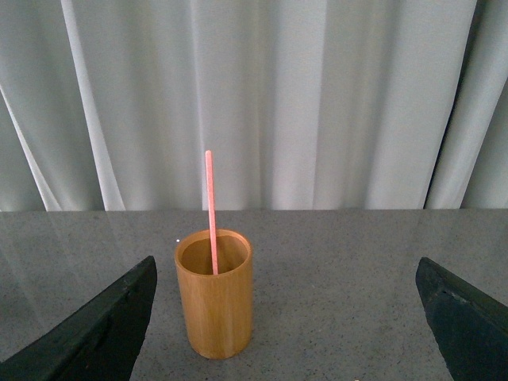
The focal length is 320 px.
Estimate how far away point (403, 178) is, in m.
0.62
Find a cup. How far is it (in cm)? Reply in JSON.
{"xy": [216, 301], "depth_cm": 32.2}
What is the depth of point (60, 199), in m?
0.64
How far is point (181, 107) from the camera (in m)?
0.58
